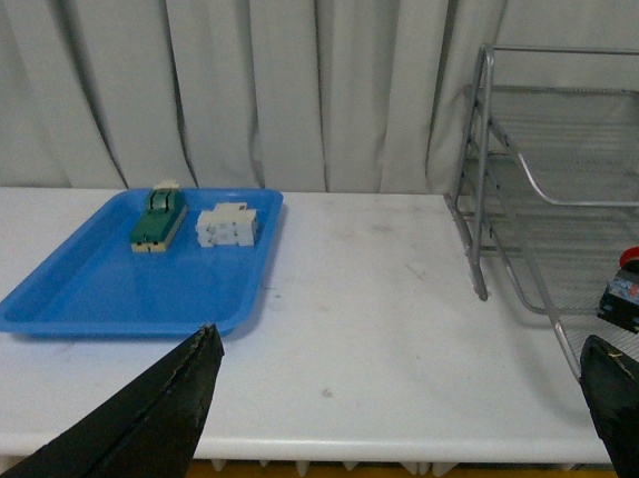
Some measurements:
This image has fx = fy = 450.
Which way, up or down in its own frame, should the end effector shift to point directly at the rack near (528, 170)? down
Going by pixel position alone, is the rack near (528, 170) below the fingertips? no
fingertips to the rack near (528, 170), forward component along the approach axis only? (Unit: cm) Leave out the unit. 31
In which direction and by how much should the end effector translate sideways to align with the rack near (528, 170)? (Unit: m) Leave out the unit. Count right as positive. 0.15
